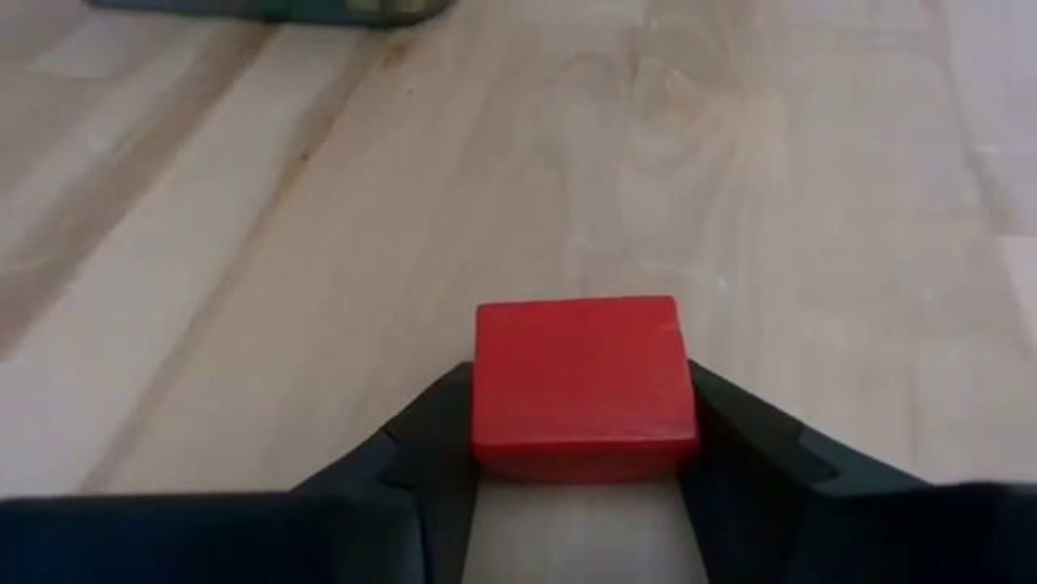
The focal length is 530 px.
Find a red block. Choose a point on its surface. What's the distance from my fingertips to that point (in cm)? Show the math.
Where the fingertips would meet: at (571, 385), depth: about 10.9 cm
Red block: at (585, 396), depth: about 8.9 cm
Forward = object depth - fingertip depth = 8.9 - 10.9 = -2.0 cm
Right of the fingertips: about 0.1 cm
Down from the fingertips: about -0.1 cm
Total distance = sqrt(forward^2 + right^2 + down^2) = sqrt((-2.0)^2 + 0.1^2 + (-0.1)^2) = 2.0 cm
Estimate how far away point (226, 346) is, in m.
0.126
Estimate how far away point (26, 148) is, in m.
0.176
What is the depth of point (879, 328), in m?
0.117
